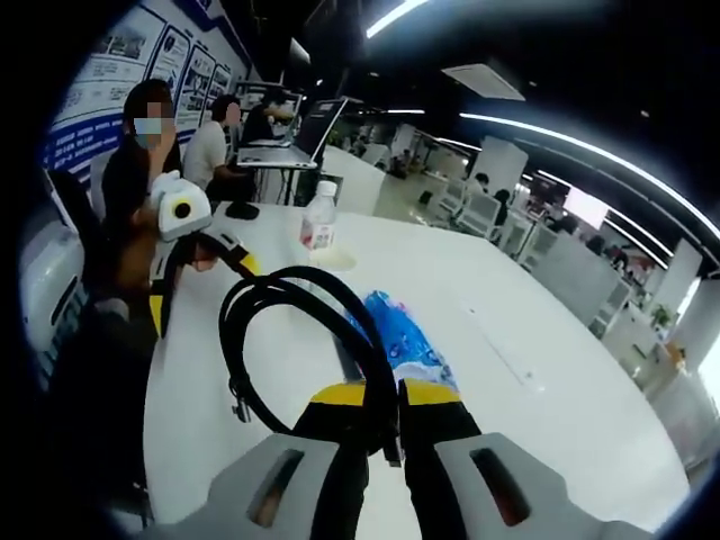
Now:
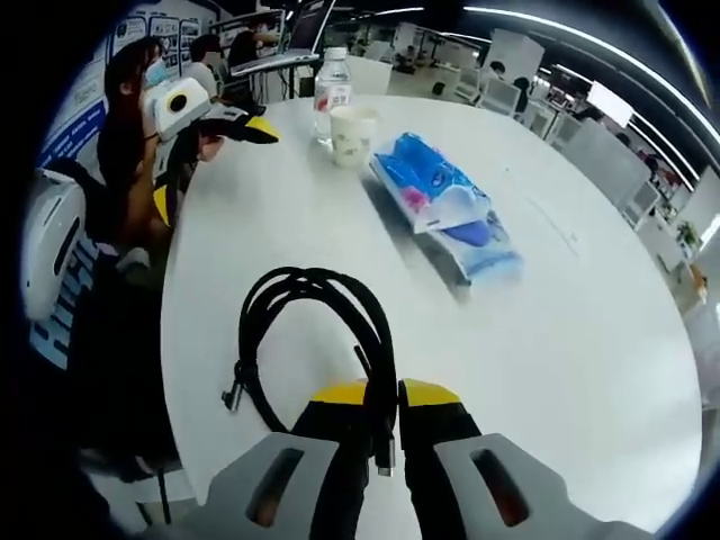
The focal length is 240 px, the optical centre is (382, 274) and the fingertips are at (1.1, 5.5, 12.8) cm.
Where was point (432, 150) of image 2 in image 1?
[397, 310]
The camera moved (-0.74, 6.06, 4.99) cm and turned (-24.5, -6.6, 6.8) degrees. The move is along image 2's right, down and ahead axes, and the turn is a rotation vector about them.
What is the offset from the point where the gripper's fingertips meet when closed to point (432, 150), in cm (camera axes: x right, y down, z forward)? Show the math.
Match in image 1: (397, 310)
Lens distortion: too large to triangulate
Depth ≈ 24.0 cm
Right of the camera ≈ 5.6 cm
Down from the camera ≈ -14.1 cm
Offset = (right, down, depth) - fingertips = (5.6, -14.1, 24.0) - (1.1, 5.5, 12.8) = (4.5, -19.6, 11.2) cm
Between the fingers? no
